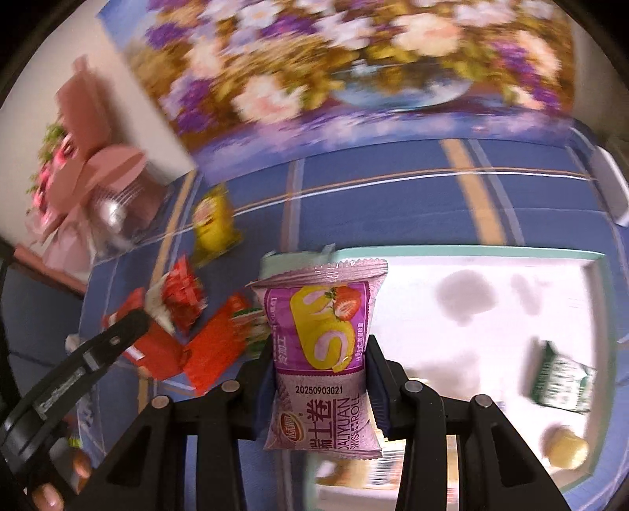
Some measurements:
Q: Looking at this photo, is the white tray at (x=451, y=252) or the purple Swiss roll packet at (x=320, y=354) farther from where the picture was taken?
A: the white tray
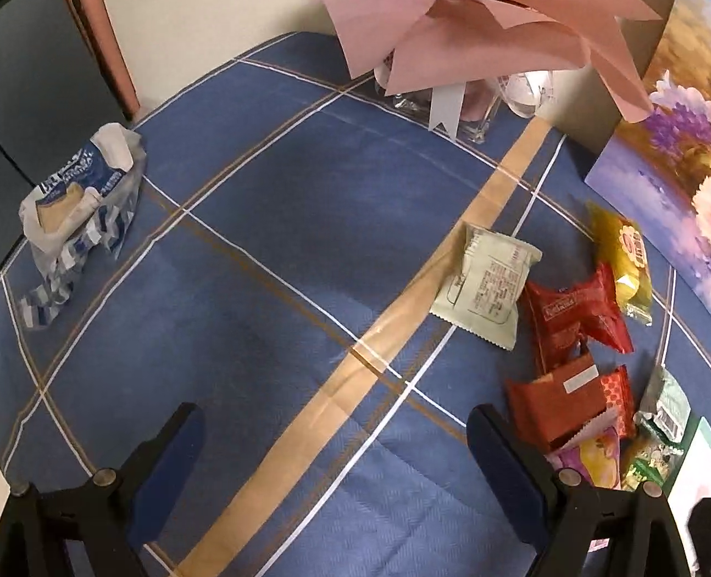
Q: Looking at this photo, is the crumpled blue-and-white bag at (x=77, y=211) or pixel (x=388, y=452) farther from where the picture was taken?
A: the crumpled blue-and-white bag at (x=77, y=211)
